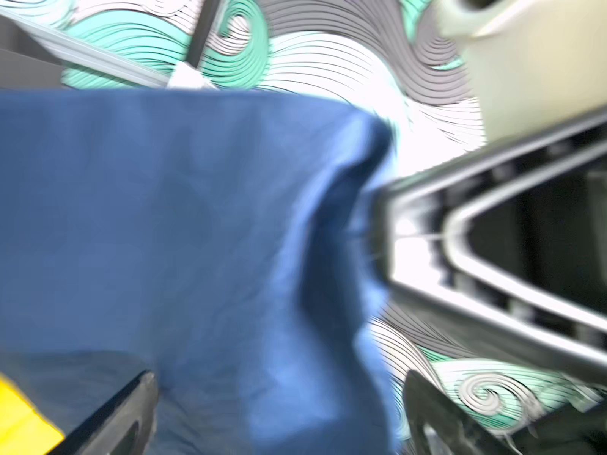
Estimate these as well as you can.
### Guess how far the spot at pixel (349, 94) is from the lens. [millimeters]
539mm

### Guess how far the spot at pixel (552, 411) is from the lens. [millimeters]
551mm

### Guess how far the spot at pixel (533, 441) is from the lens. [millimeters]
553mm

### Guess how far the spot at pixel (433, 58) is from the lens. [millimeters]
488mm

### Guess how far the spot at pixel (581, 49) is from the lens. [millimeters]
86mm

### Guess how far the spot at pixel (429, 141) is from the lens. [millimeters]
516mm

